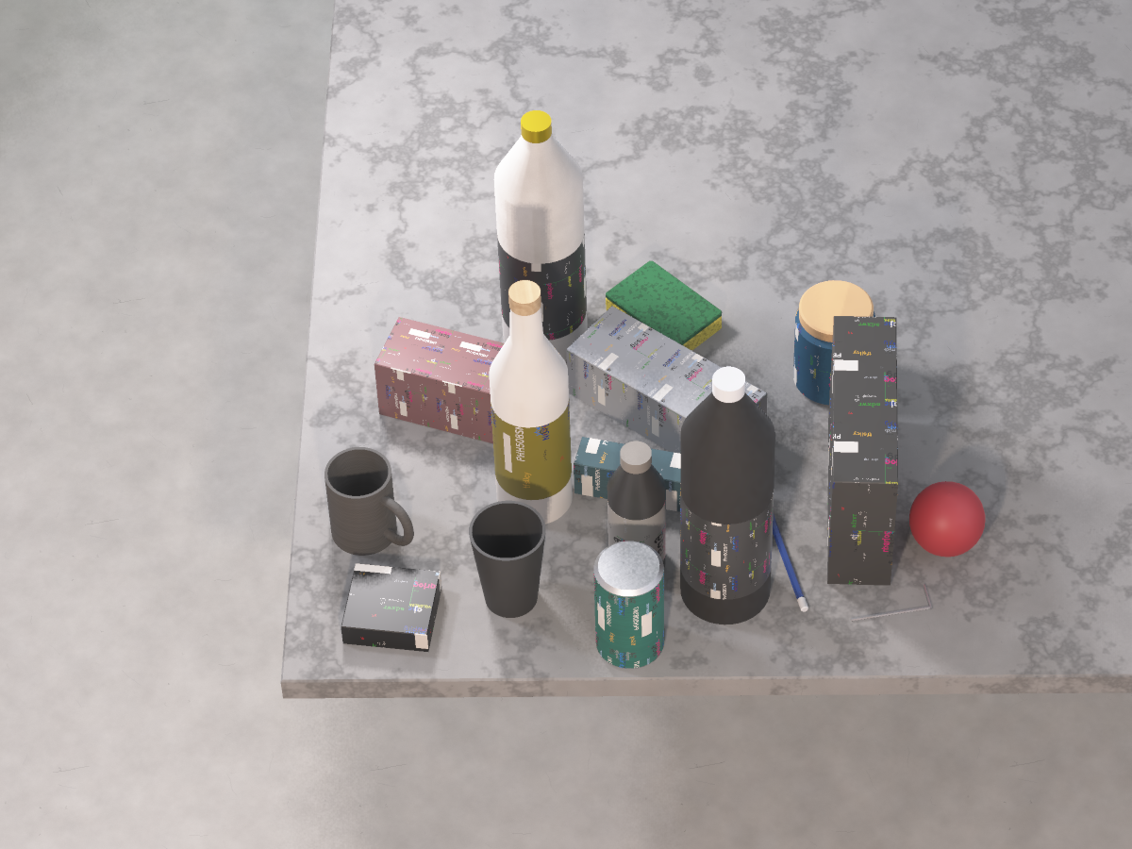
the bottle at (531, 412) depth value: 3.30 m
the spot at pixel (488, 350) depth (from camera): 3.47 m
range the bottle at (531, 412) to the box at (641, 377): 0.20 m
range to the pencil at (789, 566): 3.38 m
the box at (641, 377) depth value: 3.46 m
